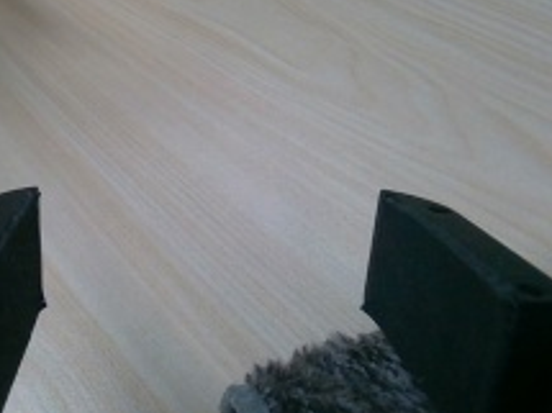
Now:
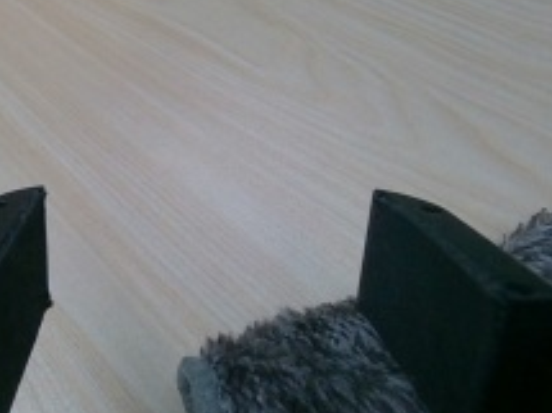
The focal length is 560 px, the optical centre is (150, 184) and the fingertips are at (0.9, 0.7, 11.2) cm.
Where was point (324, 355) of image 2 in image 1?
[382, 388]
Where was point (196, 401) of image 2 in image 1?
out of view
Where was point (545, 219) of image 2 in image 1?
out of view
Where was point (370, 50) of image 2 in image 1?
[418, 53]
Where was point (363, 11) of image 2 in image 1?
[410, 12]
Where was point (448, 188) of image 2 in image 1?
[503, 203]
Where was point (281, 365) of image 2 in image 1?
[337, 400]
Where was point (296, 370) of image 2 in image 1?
[354, 406]
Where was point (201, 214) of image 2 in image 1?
[241, 225]
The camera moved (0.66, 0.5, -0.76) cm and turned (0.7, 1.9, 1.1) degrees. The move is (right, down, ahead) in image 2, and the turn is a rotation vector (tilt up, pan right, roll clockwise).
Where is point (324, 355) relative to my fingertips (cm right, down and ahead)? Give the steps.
Same point in image 1: (382, 388)
Lens distortion: small
With the camera's turn undone = (382, 388) rotated by (-0.7, -1.9, -1.1) degrees = (365, 389)
Disparity in x = 365 - 324 = 41 px
Pixels from centre = 365 - 150 = 215 px
Depth = (focal length × move right - pixels from centre × move ahead) / disparity = (560 × 0.66 - 215 × (-0.76)) / 41 = (369.6 - (-163.4)) / 41 = 533 / 41 = 13.0 cm
Right of the camera = (x - centre x) × depth / focal length = (324 - 150) × 13.0 / 560 = 4.0 cm
Down from the camera = (y - centre y) × depth / focal length = (355 - 184) × 13.0 / 560 = 4.0 cm
Offset = (right, down, depth) - fingertips = (4.0, 4.0, 13.0) - (0.9, 0.7, 11.2) = (3.1, 3.3, 1.8) cm
If I closed now, would that point be between the fingertips? no
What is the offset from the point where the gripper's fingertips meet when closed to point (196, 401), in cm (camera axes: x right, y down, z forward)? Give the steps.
Same point in image 1: out of view, so can't triangulate
Depth by eye ≈ 11.8 cm
Right of the camera = (x - centre x) × depth / focal length = (196 - 150) × 11.8 / 560 = 1.0 cm
Down from the camera = (y - centre y) × depth / focal length = (401 - 184) × 11.8 / 560 = 4.6 cm
Offset = (right, down, depth) - fingertips = (1.0, 4.6, 11.8) - (0.9, 0.7, 11.2) = (0.1, 3.9, 0.6) cm
If I closed now, would that point be between the fingertips? no
